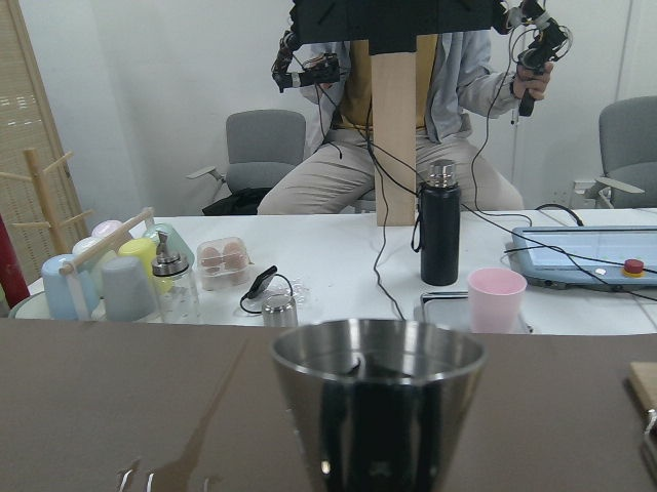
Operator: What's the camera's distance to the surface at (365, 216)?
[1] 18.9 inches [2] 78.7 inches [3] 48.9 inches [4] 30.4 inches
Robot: [3] 48.9 inches
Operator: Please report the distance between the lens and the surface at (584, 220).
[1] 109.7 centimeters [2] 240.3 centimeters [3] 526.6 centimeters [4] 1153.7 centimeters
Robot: [1] 109.7 centimeters
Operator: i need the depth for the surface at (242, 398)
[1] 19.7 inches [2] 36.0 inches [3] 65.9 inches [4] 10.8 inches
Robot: [1] 19.7 inches
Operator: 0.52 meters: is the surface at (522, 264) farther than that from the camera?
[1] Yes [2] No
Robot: [1] Yes
